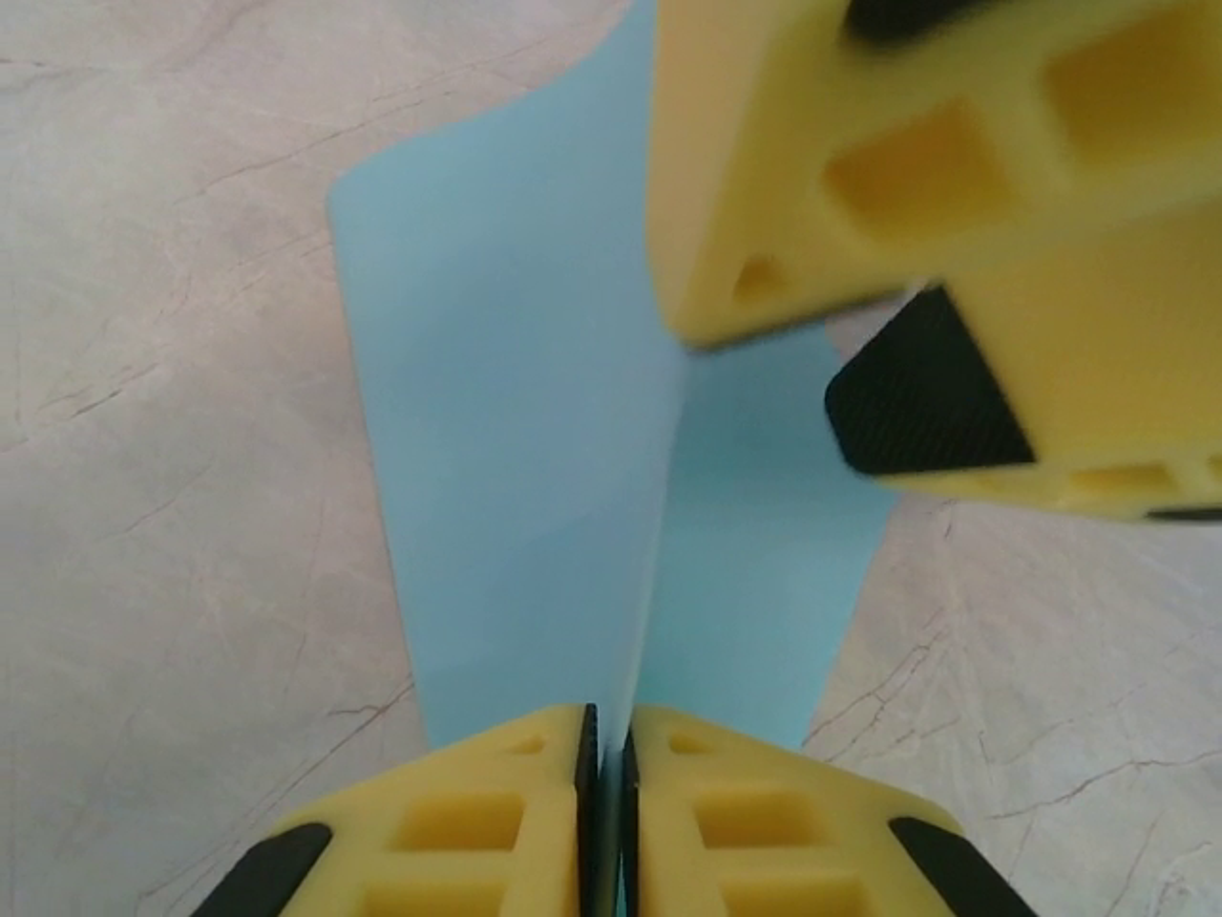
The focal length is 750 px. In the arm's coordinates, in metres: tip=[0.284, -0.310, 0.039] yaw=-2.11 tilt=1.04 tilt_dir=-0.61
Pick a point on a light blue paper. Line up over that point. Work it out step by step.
Light blue paper: at (524, 373)
Spot straight below the gripper: (589, 780)
Gap right in the picture ≈ -0.012 m
Gap up in the picture ≈ 0.073 m
Picture right, in the arm's axes = (cos(yaw), sin(yaw)) = (cos(-2.11), sin(-2.11)) = (-0.513, -0.858)
Picture up, in the arm's axes = (-sin(yaw), cos(yaw)) = (0.858, -0.513)
Move = gap right * picture right + gap up * picture up = -0.012 * (-0.513, -0.858) + 0.073 * (0.858, -0.513) = (0.069, -0.027) m
Target = tip + move = (0.284, -0.310) + (0.069, -0.027) = (0.353, -0.337) m
Length of the move = sqrt(0.069^2 + (-0.027)^2) = 0.074 m
Already lined up (within 0.02 m)? 0.074 >= 0.02, so no
